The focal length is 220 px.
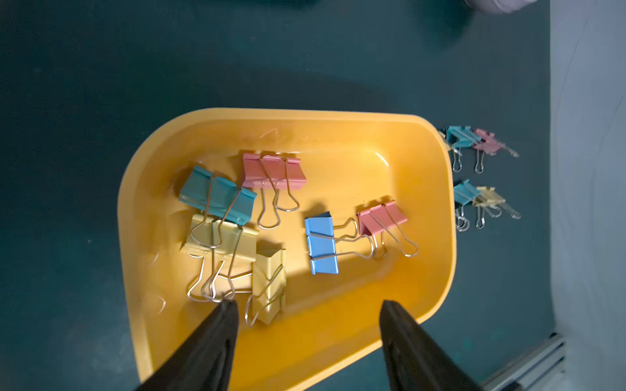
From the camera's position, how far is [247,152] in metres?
0.178

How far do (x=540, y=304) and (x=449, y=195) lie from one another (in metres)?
0.470

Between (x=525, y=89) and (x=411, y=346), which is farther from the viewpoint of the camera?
(x=525, y=89)

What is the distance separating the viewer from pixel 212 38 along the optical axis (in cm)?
17.1

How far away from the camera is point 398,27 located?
256 millimetres

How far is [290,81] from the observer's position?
19.9 cm

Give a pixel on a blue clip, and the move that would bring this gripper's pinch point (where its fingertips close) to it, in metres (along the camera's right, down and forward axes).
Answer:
(321, 246), offset (0.010, -0.003, 0.102)

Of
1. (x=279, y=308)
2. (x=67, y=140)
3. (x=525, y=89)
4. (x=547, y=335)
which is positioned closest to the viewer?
(x=67, y=140)

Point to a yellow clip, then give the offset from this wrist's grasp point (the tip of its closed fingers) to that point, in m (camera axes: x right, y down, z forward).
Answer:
[268,284], offset (-0.032, 0.019, 0.076)

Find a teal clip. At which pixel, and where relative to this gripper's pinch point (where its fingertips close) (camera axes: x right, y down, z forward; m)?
[216,198], offset (-0.068, -0.044, 0.063)

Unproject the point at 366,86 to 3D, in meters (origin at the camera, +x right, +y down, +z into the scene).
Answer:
(0.061, -0.105, 0.236)

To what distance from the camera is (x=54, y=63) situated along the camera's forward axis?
0.133 meters

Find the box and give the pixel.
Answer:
(339, 324)

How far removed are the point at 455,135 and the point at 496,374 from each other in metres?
0.384

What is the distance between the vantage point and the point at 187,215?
0.531 ft

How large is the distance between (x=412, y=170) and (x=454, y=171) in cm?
12.9

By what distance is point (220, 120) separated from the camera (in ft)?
0.392

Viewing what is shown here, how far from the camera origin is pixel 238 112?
0.395 ft

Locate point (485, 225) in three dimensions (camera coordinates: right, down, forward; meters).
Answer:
(0.276, 0.053, 0.344)

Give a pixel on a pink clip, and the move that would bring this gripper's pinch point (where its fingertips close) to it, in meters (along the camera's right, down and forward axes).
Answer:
[274, 171], offset (-0.029, -0.064, 0.082)

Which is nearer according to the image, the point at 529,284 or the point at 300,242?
the point at 300,242

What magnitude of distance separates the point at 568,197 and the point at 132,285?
0.694 meters
